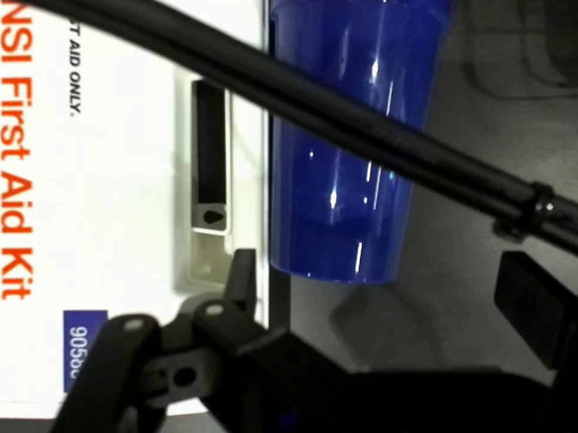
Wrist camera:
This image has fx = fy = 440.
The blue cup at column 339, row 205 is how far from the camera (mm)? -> 192
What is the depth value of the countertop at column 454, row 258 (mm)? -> 253
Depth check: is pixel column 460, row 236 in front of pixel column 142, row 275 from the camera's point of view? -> no
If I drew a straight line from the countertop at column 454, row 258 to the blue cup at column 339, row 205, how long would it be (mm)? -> 100
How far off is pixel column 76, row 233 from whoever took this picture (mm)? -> 199
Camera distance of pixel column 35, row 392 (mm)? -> 199
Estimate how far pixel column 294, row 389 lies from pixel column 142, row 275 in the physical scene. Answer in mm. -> 137
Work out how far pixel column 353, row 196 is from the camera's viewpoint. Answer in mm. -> 191
